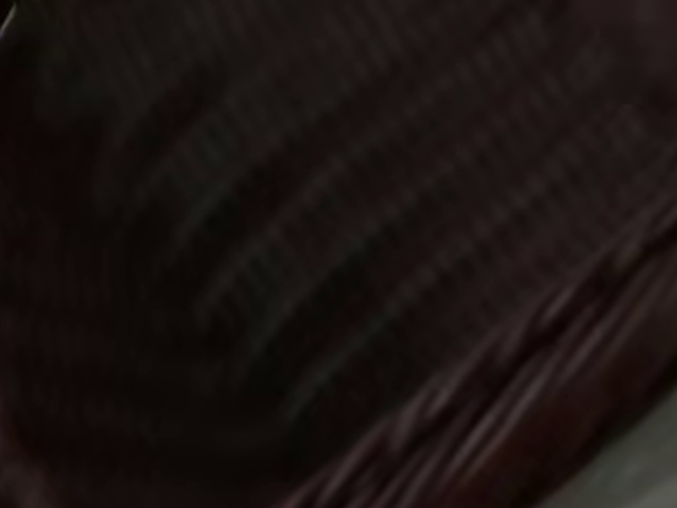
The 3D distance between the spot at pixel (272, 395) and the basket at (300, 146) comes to 3.1 in.
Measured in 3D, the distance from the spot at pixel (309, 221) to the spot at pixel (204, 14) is 3.5 in.
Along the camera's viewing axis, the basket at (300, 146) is 15.8 in out.
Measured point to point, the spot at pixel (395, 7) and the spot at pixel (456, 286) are 3.9 in apart.
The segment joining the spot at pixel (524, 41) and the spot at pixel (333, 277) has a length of 3.5 in.
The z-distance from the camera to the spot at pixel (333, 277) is 14.8 in.
